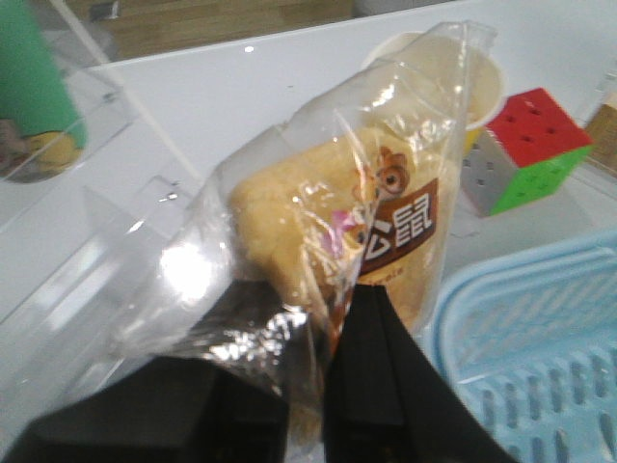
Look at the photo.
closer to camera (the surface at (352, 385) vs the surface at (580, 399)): surface at (352, 385)
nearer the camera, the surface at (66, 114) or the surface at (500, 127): surface at (66, 114)
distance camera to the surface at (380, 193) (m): 0.112
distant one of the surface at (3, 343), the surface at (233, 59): surface at (233, 59)
